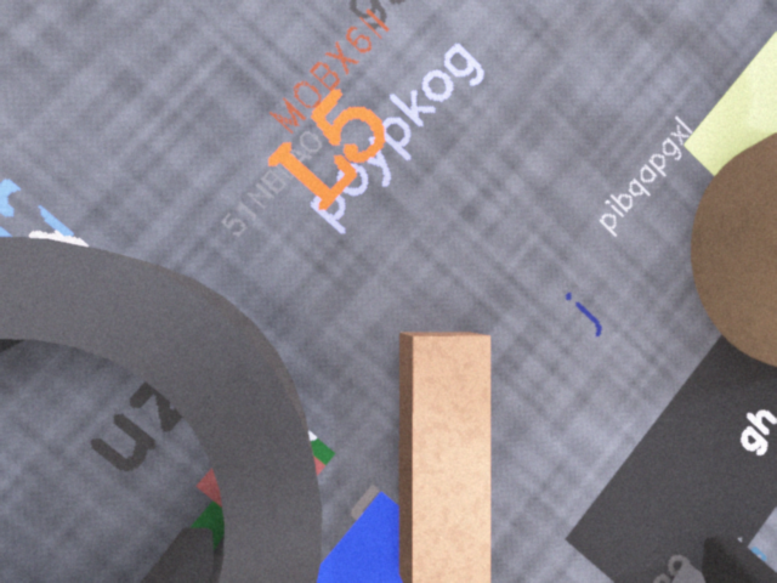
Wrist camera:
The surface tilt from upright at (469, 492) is 90°.
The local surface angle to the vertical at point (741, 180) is 7°.
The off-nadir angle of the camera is 10°.
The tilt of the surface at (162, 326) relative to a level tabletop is 0°.
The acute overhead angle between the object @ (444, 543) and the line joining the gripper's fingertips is 90°.
